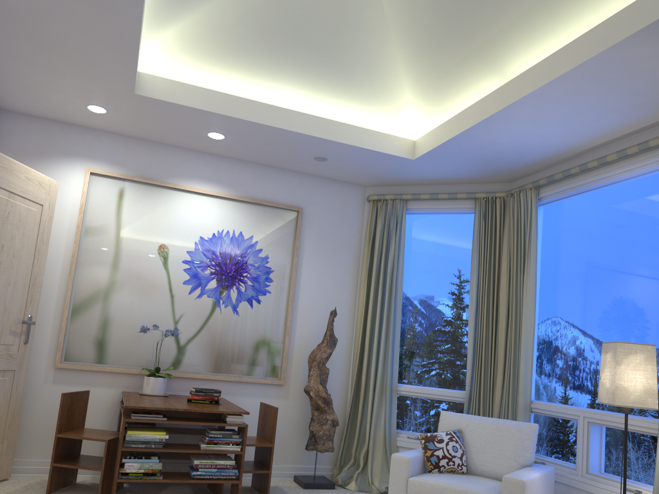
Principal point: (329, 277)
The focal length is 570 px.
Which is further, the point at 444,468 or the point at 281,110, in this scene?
the point at 281,110

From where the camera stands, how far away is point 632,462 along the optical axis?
3.20 m

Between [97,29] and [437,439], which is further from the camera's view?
[437,439]

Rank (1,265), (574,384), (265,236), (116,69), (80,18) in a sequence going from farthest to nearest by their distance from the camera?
(265,236), (574,384), (1,265), (116,69), (80,18)

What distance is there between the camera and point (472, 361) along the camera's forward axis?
14.4ft

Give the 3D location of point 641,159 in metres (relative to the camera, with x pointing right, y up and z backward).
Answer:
(1.86, 0.70, -3.39)

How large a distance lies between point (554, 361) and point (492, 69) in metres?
2.00

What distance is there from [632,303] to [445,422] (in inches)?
53.8

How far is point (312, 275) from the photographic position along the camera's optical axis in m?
4.77

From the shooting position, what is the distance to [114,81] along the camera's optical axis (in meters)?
3.42

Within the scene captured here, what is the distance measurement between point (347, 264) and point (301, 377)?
3.40 feet

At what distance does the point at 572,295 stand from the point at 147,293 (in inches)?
120

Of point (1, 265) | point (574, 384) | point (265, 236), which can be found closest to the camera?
point (1, 265)

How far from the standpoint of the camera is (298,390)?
4.63m

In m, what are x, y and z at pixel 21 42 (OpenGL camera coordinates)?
(-1.65, 1.26, -3.06)

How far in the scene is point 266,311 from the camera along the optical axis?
4.59m

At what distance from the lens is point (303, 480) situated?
433 centimetres

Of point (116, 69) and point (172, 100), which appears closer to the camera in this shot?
point (116, 69)

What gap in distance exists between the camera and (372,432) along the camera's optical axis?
14.9ft

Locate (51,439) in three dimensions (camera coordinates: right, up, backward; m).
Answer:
(-1.93, -1.12, -3.96)

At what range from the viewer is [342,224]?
16.1 ft

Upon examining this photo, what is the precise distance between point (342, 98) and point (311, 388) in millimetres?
2185

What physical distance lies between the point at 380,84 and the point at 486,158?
926 mm
